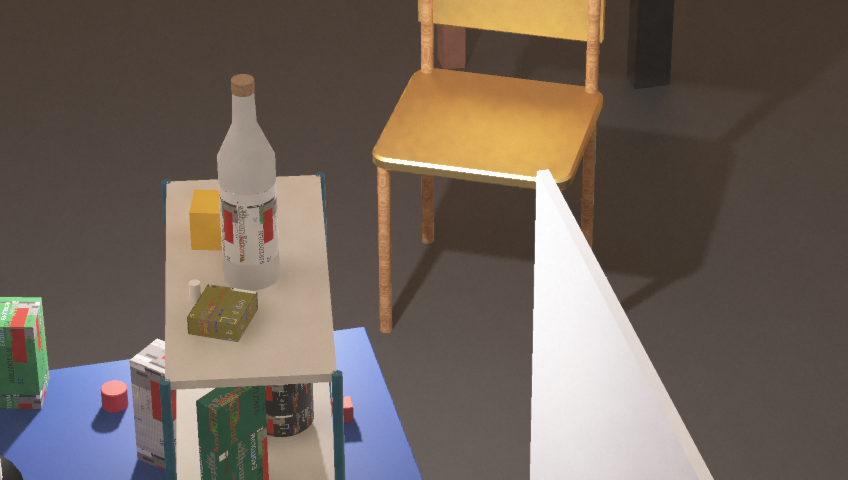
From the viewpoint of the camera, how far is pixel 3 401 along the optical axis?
4.21 metres

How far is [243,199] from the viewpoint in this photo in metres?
3.44

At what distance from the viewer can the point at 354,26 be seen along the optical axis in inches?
280.51

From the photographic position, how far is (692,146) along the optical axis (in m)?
6.59

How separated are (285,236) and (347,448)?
0.61 m

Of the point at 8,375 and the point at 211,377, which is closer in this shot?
the point at 211,377

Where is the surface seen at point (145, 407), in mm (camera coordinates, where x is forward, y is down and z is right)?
(4038, 257, -427)

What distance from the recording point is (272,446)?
12.043 ft

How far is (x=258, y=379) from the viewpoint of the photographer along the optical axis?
335.1cm

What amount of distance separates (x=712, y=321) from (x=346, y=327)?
82.5 centimetres

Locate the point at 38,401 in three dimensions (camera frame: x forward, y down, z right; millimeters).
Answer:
(4210, 258, -616)

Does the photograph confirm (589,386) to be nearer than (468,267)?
Yes

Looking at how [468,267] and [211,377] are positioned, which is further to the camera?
[468,267]

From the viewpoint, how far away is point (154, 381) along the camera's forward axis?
3996mm

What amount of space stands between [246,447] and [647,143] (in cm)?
322.2

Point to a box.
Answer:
[222,313]

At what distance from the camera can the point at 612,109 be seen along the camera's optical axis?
674.4 cm

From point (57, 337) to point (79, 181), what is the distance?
667 mm

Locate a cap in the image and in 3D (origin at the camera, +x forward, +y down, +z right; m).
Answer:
(194, 290), at (3.479, 0.067, -0.303)
